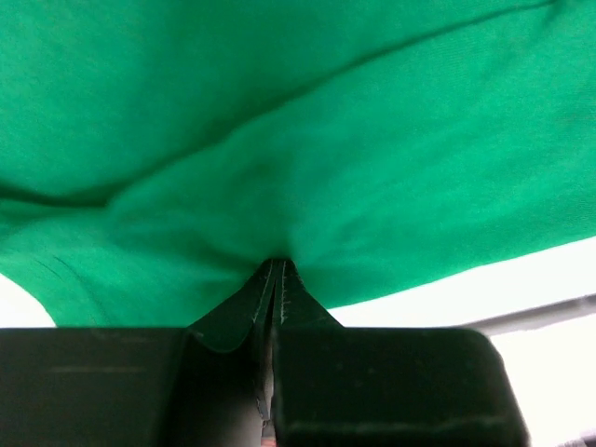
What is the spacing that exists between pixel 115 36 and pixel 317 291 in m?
0.122

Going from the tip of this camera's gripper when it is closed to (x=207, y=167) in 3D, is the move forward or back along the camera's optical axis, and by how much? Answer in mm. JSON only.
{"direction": "back", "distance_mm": 34}

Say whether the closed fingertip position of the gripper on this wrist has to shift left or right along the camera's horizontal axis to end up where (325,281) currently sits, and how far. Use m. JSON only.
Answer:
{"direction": "right", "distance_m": 0.021}

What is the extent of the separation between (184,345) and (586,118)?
0.141 meters

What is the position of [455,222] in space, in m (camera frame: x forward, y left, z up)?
(0.148, -0.067, 0.002)

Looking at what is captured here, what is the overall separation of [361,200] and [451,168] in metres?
0.033

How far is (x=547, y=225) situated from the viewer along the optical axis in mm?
153

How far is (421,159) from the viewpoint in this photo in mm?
124

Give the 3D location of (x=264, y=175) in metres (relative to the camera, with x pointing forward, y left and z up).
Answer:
(0.120, 0.009, 0.017)

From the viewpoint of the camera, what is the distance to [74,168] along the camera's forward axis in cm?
11.2

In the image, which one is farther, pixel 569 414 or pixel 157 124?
pixel 569 414

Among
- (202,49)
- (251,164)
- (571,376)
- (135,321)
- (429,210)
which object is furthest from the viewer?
(571,376)

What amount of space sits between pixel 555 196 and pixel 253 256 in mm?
121

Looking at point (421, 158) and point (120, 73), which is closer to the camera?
point (120, 73)

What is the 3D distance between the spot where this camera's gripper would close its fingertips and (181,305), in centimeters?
4.7

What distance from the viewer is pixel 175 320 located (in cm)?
16.7

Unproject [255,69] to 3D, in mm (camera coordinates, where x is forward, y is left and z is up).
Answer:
(97, 9, 42)

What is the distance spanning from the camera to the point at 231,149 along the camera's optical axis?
0.368 ft

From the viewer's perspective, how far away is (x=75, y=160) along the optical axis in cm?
11.1

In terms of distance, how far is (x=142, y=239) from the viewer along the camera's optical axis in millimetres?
131

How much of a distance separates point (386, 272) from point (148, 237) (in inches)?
3.95

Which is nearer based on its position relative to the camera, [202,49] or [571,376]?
[202,49]

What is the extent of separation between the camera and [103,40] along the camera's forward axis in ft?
0.286

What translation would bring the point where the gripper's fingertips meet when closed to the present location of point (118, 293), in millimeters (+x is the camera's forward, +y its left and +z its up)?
(3, 67, -11)

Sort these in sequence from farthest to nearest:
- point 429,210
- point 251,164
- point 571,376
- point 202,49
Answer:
point 571,376 → point 429,210 → point 251,164 → point 202,49

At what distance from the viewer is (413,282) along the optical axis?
6.70 inches

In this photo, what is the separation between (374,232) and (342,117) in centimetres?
5.3
